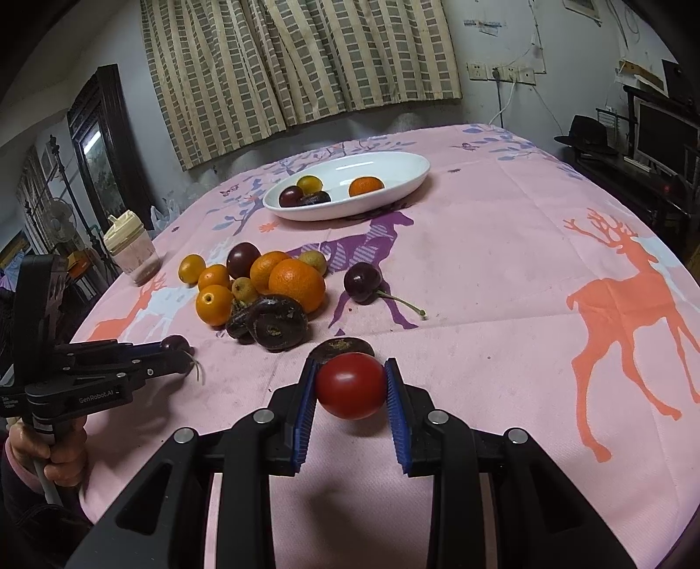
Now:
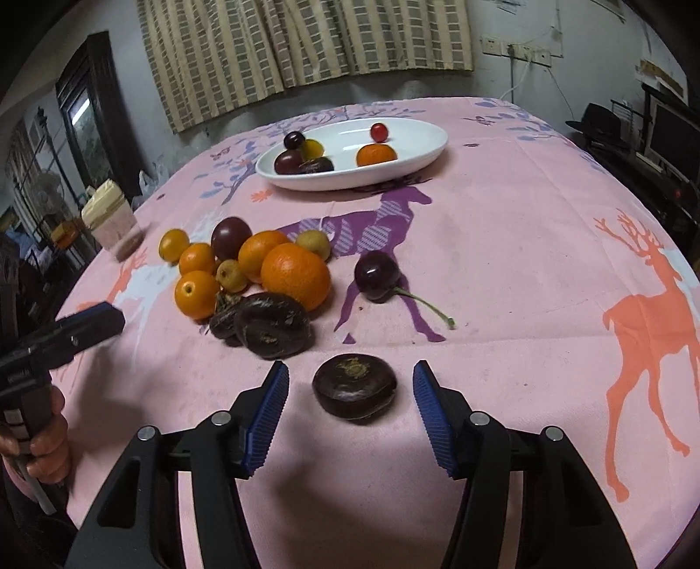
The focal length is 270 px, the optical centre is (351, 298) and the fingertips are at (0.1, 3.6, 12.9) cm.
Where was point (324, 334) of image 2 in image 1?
[320, 330]
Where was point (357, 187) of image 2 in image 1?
[350, 216]
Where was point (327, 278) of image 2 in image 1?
[322, 286]
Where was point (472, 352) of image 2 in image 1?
[441, 334]
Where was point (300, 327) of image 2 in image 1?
[299, 321]
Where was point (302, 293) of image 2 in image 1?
[301, 295]
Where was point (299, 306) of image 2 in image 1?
[299, 305]
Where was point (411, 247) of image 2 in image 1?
[394, 260]
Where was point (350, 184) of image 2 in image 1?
[344, 212]
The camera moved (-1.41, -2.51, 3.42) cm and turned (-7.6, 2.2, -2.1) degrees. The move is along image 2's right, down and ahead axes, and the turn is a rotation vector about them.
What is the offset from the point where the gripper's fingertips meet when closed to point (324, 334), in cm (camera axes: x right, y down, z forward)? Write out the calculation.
Same point in image 1: (320, 330)
Lens distortion: small
Without the rotation = (320, 330) rotated by (7.6, -2.2, 2.1) degrees = (309, 293)
Parallax in y = 293 - 334 = -41 px
Pixels from centre = 293 - 298 = -5 px
Depth = (focal length * move down - pixels from centre * move ahead) / parallax = (270 * (-2.51) - (-5) * 3.42) / (-41) = (-677.7 - (-17.1)) / (-41) = -660.6 / (-41) = 16.1 cm
Right of the camera = (x - centre x) * depth / focal length = (324 - 351) * 16.1 / 270 = -1.6 cm
Down from the camera = (y - centre y) * depth / focal length = (334 - 298) * 16.1 / 270 = 2.1 cm
From the fingertips = (right, down, depth) - fingertips = (-1.6, 2.1, 16.1) - (0.1, 3.6, 12.9) = (-1.7, -1.5, 3.2) cm
Between the fingers? no
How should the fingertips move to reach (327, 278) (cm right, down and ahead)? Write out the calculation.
Same point in image 1: (322, 286)
Lens distortion: small
Without the rotation = (322, 286) rotated by (7.6, -2.2, 2.1) degrees = (312, 248)
Parallax in y = 248 - 278 = -30 px
Pixels from centre = 248 - 298 = -50 px
Depth = (focal length * move down - pixels from centre * move ahead) / parallax = (270 * (-2.51) - (-50) * 3.42) / (-30) = (-677.7 - (-171)) / (-30) = -506.7 / (-30) = 16.9 cm
Right of the camera = (x - centre x) * depth / focal length = (327 - 351) * 16.9 / 270 = -1.5 cm
Down from the camera = (y - centre y) * depth / focal length = (278 - 298) * 16.9 / 270 = -1.3 cm
From the fingertips = (right, down, depth) - fingertips = (-1.5, -1.3, 16.9) - (0.1, 3.6, 12.9) = (-1.6, -4.9, 4.0) cm
Between the fingers? no
